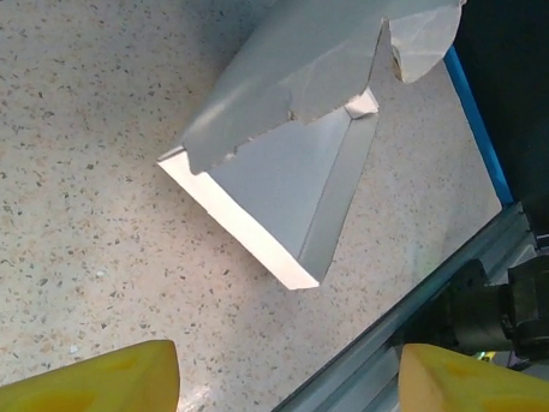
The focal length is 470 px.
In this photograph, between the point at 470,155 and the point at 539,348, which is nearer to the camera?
the point at 539,348

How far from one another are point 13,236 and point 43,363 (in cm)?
6.6

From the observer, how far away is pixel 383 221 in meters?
0.45

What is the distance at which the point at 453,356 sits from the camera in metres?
0.08

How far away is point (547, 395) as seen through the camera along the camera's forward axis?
2.70 inches

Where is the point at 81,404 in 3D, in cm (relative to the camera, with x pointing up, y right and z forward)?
(-3.0, -2.9, 7.1)

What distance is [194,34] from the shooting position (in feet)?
1.16

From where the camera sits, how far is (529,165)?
0.68 m

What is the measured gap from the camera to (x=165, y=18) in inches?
13.32

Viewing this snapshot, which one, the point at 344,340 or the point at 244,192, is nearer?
the point at 244,192

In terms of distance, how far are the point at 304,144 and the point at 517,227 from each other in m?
0.43

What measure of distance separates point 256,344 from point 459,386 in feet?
0.85

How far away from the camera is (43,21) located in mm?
277

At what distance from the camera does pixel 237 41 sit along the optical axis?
0.38 meters

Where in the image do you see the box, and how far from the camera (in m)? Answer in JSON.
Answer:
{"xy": [293, 160], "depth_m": 0.387}

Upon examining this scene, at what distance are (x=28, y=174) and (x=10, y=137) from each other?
0.072 ft

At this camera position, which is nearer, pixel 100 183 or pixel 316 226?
pixel 100 183

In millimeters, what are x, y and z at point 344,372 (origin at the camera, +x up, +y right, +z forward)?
(-130, 55, 366)
